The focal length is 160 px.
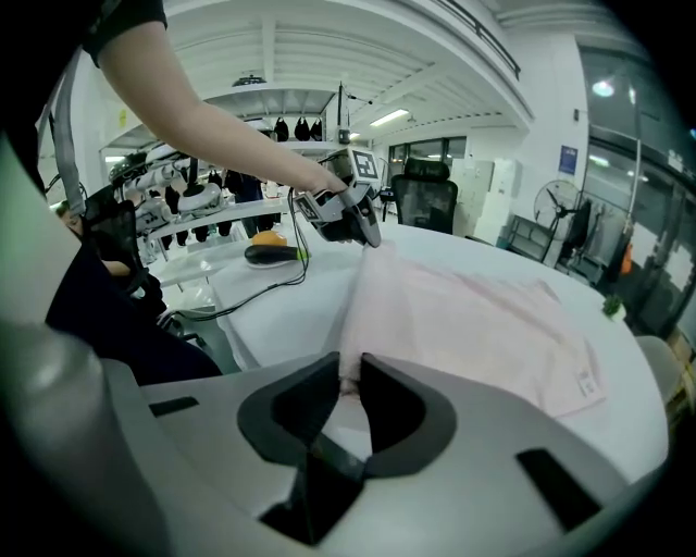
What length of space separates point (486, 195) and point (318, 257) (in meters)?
3.345

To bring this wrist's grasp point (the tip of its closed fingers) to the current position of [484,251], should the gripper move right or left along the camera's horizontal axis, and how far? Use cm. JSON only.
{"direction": "right", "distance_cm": 44.4}

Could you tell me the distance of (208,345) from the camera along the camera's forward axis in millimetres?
885

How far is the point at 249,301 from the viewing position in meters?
0.247

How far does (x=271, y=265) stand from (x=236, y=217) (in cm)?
94.6

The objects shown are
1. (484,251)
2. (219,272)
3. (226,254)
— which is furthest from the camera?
(226,254)

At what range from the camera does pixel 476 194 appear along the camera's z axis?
2363 millimetres

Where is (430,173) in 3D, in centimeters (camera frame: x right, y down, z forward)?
(58.3, -74.9, 100.8)

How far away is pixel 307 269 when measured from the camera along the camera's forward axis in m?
0.333

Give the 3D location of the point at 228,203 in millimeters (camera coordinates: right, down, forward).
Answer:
(-1071, -642, 1188)

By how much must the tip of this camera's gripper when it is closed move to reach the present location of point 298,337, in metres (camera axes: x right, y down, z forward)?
(-0.057, 0.024, 0.087)

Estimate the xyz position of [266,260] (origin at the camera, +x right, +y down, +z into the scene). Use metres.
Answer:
(-0.181, -0.035, 0.334)

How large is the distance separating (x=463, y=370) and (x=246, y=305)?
1.007ft

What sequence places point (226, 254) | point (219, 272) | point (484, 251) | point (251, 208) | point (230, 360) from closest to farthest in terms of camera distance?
point (219, 272)
point (484, 251)
point (230, 360)
point (251, 208)
point (226, 254)

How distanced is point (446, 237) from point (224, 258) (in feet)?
5.161

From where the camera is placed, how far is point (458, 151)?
2.888 m

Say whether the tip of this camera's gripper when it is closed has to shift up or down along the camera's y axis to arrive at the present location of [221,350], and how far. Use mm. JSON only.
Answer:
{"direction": "down", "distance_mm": 445}

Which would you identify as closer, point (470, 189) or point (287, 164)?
point (287, 164)

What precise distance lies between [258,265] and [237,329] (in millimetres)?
173

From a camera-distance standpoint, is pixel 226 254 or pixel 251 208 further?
pixel 226 254

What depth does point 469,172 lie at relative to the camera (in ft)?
7.744

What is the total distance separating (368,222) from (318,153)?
135.1cm

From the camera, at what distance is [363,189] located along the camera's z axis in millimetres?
259

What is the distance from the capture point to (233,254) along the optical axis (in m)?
1.260

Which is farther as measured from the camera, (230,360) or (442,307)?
(230,360)

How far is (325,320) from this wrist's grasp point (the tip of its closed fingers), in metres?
0.116

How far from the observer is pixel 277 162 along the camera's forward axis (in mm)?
198
